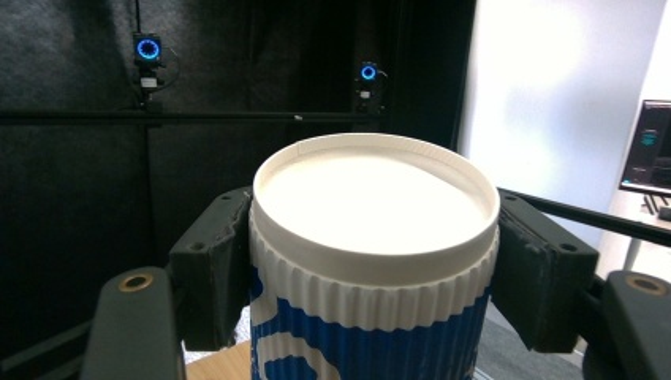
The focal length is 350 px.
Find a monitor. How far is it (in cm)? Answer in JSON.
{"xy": [652, 146], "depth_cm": 130.1}
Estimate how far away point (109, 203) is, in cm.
112.1
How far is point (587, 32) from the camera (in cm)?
136.4
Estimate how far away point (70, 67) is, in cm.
97.3
